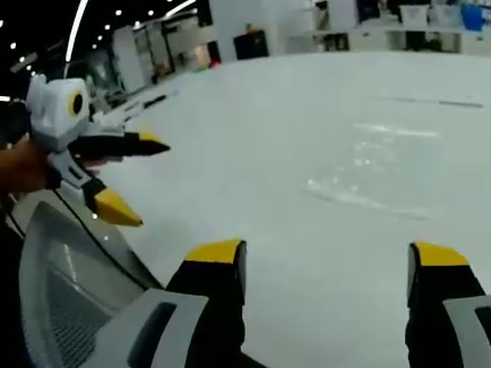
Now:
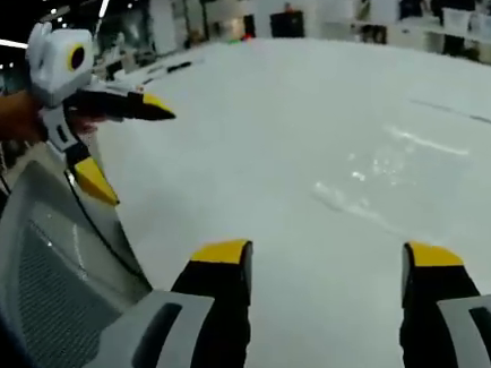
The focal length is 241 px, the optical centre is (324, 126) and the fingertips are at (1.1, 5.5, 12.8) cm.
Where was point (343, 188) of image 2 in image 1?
[330, 181]
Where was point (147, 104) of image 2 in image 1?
[143, 140]
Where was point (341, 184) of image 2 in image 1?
[327, 178]
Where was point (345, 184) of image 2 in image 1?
[331, 177]
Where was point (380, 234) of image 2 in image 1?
[371, 215]
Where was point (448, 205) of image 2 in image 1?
[429, 181]
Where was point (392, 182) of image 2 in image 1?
[374, 171]
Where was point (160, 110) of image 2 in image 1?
[155, 144]
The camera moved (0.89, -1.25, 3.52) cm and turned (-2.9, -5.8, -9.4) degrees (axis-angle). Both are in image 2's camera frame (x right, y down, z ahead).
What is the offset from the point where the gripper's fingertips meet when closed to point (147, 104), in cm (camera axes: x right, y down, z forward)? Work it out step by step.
Match in image 1: (143, 140)
Lens distortion: too large to triangulate
Depth by eye ≈ 23.7 cm
Right of the camera ≈ -21.8 cm
Down from the camera ≈ -2.6 cm
From the fingertips = (right, down, depth) - fingertips = (-21.8, -2.6, 23.7) - (1.1, 5.5, 12.8) = (-22.9, -8.1, 10.9) cm
Between the fingers? no
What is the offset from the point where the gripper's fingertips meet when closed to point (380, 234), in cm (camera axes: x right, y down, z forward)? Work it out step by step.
Match in image 1: (371, 215)
Lens distortion: too large to triangulate
Depth by eye ≈ 23.3 cm
Right of the camera ≈ 6.0 cm
Down from the camera ≈ 11.6 cm
From the fingertips = (right, down, depth) - fingertips = (6.0, 11.6, 23.3) - (1.1, 5.5, 12.8) = (4.9, 6.1, 10.5) cm
Between the fingers? no
